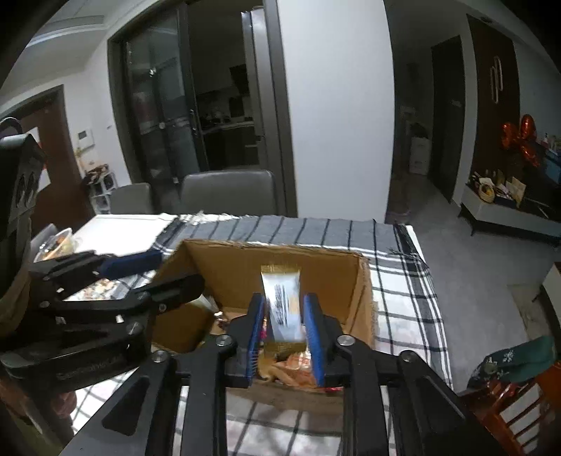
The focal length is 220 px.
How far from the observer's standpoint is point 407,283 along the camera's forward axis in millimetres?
364

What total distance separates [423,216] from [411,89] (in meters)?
2.12

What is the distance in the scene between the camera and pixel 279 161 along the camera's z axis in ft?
4.50

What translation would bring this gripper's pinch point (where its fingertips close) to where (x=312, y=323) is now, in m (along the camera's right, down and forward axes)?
(0.012, 0.002, -0.034)

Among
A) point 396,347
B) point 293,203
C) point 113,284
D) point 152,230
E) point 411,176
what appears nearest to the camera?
point 396,347

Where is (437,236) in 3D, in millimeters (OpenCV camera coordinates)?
(1381, -48, 1595)

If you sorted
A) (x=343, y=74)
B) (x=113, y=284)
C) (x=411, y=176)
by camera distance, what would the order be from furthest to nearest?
(x=411, y=176) > (x=343, y=74) > (x=113, y=284)

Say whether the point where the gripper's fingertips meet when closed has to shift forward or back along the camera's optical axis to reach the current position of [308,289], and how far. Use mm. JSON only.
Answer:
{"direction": "forward", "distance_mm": 143}

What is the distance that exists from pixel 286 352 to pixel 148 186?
0.88 meters

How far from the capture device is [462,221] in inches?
67.54

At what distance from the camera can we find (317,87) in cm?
95.2

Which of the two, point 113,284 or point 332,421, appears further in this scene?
point 113,284

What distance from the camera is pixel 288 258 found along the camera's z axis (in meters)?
0.25

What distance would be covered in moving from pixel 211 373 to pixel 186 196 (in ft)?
2.48

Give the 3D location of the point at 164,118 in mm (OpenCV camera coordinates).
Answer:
(-968, -1000, 1344)

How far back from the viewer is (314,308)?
107mm

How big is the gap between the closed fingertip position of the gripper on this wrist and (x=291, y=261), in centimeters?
12.0

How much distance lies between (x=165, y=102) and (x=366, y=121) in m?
1.48

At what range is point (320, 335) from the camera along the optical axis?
0.09 metres

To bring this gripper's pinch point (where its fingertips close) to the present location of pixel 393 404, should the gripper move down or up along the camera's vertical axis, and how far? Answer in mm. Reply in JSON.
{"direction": "down", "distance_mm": 24}

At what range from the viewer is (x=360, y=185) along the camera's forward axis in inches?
49.29

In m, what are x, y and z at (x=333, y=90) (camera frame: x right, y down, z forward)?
(0.272, -0.821, 0.942)

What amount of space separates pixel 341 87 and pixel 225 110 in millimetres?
3017

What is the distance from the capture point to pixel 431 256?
1409 millimetres

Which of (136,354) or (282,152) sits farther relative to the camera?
(282,152)

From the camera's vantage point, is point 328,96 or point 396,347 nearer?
point 396,347

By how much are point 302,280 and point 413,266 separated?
0.931 feet
